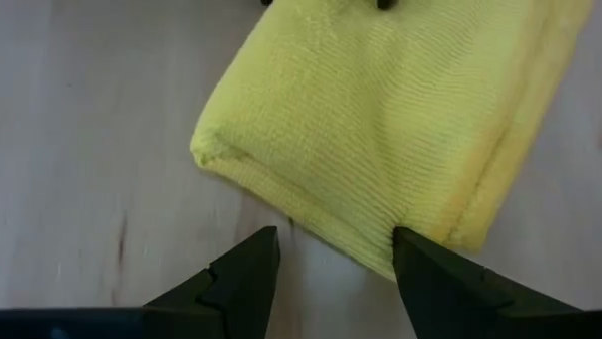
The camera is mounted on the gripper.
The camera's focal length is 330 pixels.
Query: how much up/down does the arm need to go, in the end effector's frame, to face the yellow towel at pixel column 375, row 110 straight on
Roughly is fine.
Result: 42 mm up
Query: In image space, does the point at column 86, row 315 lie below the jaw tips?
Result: yes
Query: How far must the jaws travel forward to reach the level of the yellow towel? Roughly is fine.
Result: 8 mm
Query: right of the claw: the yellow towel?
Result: yes
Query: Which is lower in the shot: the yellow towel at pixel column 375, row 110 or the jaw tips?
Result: the jaw tips
